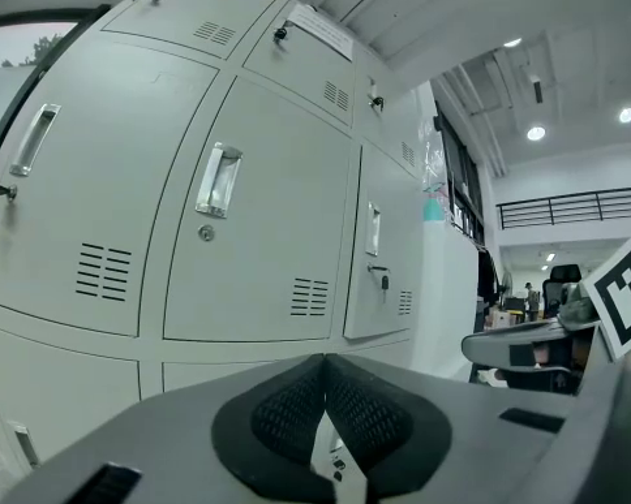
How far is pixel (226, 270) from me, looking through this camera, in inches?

10.1

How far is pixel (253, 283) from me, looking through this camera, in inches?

10.8

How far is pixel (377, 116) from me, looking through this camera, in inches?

19.0

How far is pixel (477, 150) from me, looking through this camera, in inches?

153.7

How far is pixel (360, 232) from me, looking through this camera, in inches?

15.8

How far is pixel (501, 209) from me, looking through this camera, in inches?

174.6

